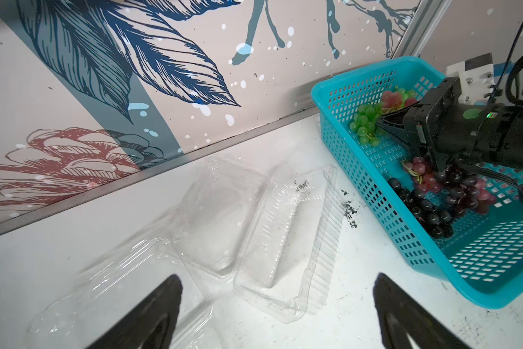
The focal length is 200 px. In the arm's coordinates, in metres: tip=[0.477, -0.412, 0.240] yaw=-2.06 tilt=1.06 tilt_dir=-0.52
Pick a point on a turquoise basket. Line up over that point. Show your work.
Turquoise basket: pixel (498, 258)
Going straight down, the gripper lands at: (268, 301)
Offset right in the image ≈ 0.294 m
Offset up in the image ≈ 0.041 m
Image right, in the arm's axes = (cos(yaw), sin(yaw)) = (cos(-2.06), sin(-2.06)) = (-0.470, -0.883)
Image up, in the arm's axes = (-sin(yaw), cos(yaw)) = (0.883, -0.470)
Move = offset right · image right + offset up · image up = 0.294 · (-0.470, -0.883) + 0.041 · (0.883, -0.470) = (-0.102, -0.279) m
Goal = tip + move = (0.477, -0.412) + (-0.102, -0.279) = (0.375, -0.691) m
Distance to move = √((-0.102)² + (-0.279)²) = 0.297 m
Lined up to begin with (within 0.02 m)? 0.297 ≥ 0.02, so no
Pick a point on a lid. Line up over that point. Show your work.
Lid: pixel (115, 283)
Going straight down, the gripper lands at: (268, 301)
Offset right in the image ≈ -0.222 m
Offset up in the image ≈ 0.020 m
Image right, in the arm's axes = (cos(yaw), sin(yaw)) = (cos(-2.06), sin(-2.06)) = (-0.470, -0.883)
Image up, in the arm's axes = (-sin(yaw), cos(yaw)) = (0.883, -0.470)
Move = offset right · image right + offset up · image up = -0.222 · (-0.470, -0.883) + 0.020 · (0.883, -0.470) = (0.122, 0.187) m
Goal = tip + move = (0.477, -0.412) + (0.122, 0.187) = (0.599, -0.225) m
Distance to move = √(0.122² + 0.187²) = 0.223 m
Lined up to begin with (within 0.02 m)? 0.223 ≥ 0.02, so no
